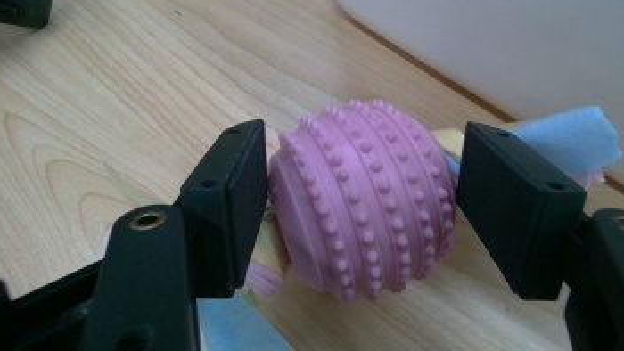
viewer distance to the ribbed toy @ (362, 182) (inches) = 3.7
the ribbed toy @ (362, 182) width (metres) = 0.047
